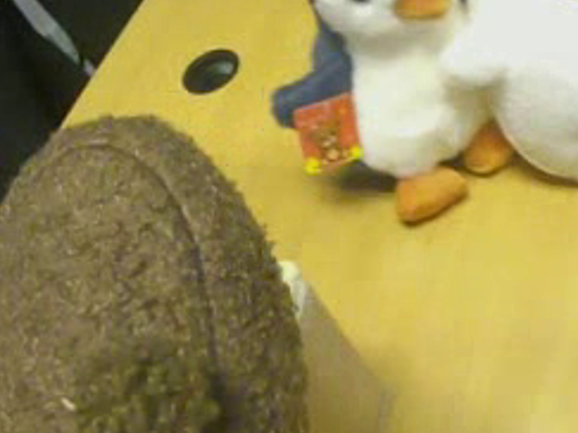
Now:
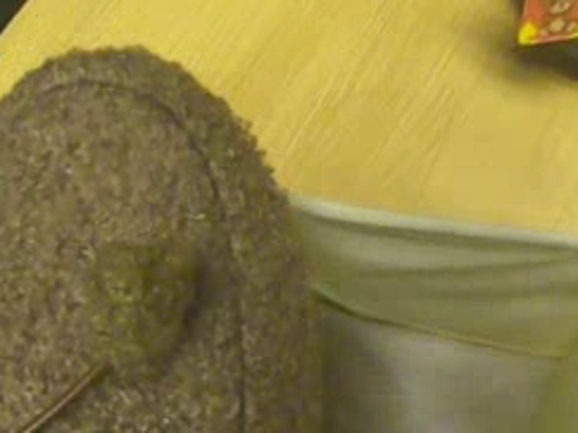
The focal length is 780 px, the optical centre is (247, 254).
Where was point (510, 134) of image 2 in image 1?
[342, 242]
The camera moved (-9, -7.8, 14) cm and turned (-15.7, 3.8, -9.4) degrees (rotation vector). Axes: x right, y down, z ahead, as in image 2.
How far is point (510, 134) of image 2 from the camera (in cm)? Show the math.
Match in image 1: (342, 242)
Lens distortion: too large to triangulate
Depth by eye ≈ 37.4 cm
